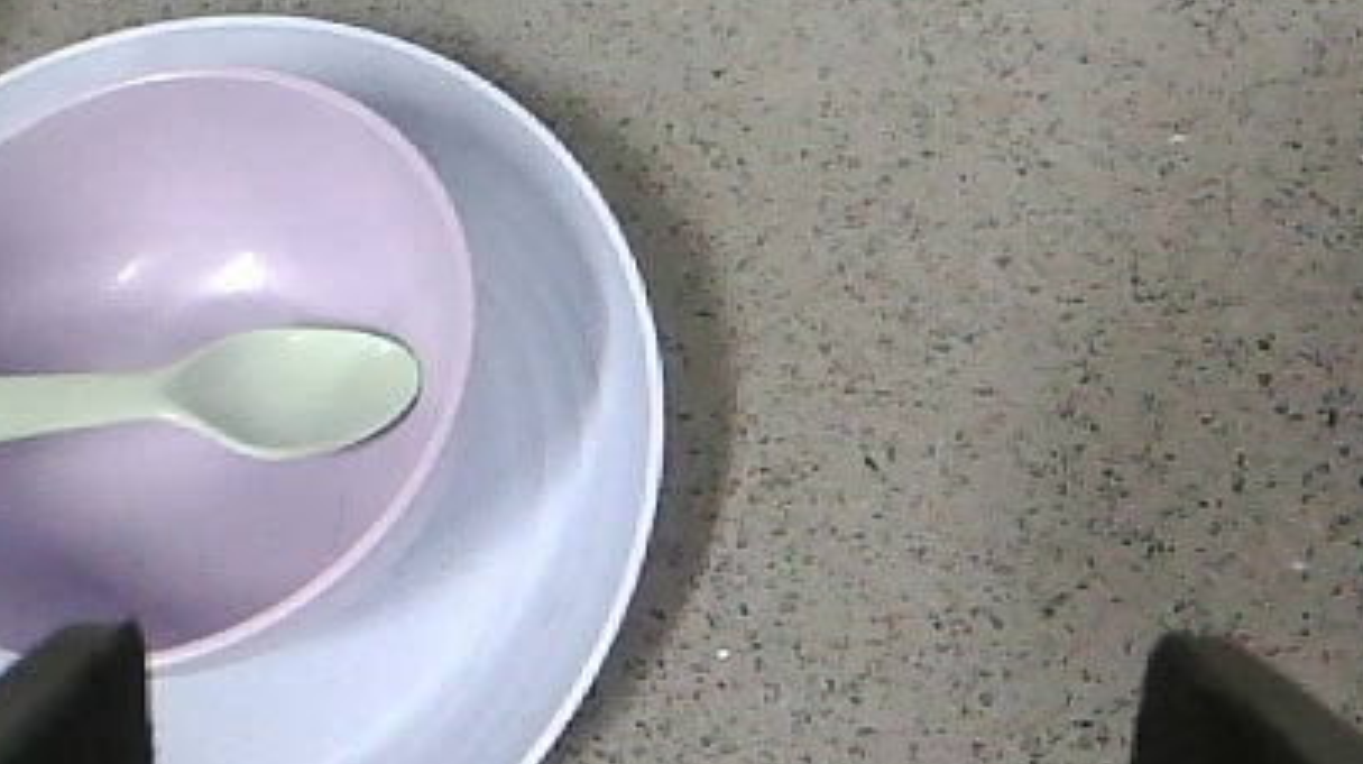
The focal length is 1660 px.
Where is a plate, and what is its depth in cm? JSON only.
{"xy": [331, 758], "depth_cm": 34.6}
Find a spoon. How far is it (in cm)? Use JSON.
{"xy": [307, 388], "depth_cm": 37.7}
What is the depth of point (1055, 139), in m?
0.400
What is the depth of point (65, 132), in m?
0.376
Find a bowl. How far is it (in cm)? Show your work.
Position in the image: (180, 210)
Opposite edges: (156, 79), (156, 664)
Size in the image = 664 - 79 = 585 px
Actual size ≈ 12.9 cm
Depth = focal length · actual size / size in the image = 1660 · 12.9 / 585 = 36.6 cm
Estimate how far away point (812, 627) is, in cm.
35.4
